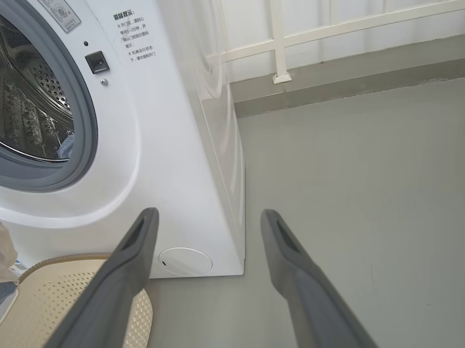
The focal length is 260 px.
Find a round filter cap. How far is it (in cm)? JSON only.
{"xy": [185, 260], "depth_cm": 51.0}
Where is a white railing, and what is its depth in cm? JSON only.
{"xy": [342, 28], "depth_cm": 92.1}
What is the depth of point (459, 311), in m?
0.378
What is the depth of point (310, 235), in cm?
56.8
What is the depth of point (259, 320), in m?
0.462
